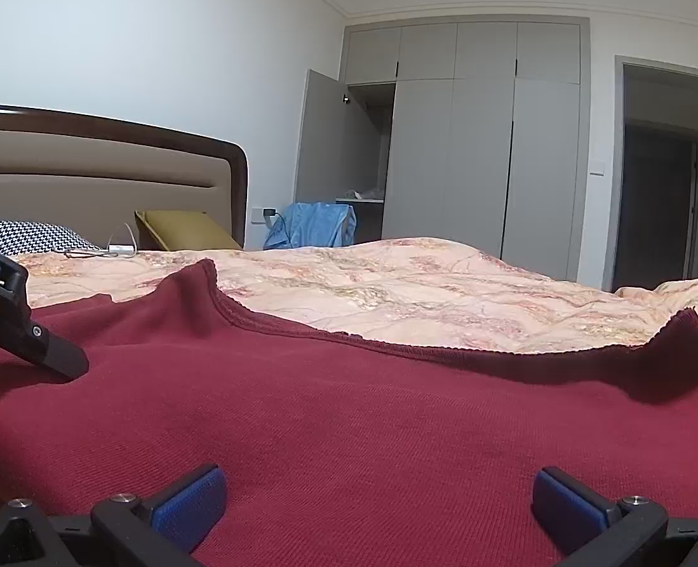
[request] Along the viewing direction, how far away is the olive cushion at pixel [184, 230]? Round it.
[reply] Approx. 183 centimetres.
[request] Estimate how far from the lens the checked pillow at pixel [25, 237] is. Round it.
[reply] Approx. 112 centimetres.
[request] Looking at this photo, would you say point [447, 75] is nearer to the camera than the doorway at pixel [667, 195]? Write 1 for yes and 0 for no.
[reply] 1
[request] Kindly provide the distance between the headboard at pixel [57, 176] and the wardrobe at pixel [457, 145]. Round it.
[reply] Approx. 236 centimetres.
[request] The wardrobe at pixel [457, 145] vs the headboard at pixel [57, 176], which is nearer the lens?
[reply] The headboard.
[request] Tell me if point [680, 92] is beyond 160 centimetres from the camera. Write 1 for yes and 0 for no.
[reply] 1
